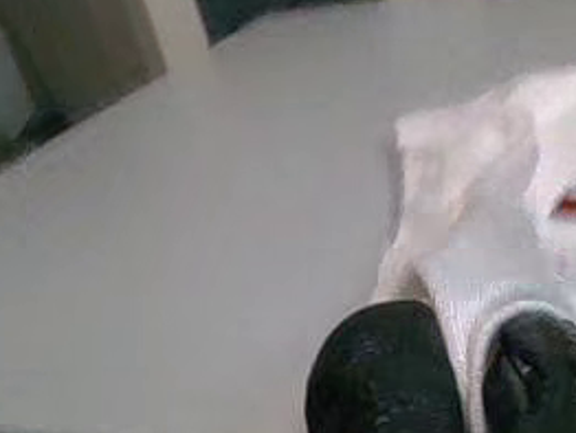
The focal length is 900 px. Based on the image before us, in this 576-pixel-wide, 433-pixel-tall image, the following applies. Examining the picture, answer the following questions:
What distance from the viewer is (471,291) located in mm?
92

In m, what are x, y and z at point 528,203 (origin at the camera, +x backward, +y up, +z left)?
(-0.420, 0.006, -0.115)

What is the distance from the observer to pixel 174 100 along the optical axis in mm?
813

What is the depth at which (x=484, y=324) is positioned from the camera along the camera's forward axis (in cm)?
8.5

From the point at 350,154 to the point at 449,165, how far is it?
93mm

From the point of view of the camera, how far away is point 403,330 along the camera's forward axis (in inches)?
3.21

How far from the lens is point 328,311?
38.8 centimetres

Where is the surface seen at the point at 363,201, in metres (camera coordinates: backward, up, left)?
(-0.493, 0.008, -0.042)

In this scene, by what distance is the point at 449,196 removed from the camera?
1.489ft

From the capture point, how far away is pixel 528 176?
44.9 cm

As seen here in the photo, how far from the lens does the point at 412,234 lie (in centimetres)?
43.0

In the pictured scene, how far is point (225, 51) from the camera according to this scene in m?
0.927

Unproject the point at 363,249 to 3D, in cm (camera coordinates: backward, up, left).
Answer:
(-43.6, -1.7, -3.7)
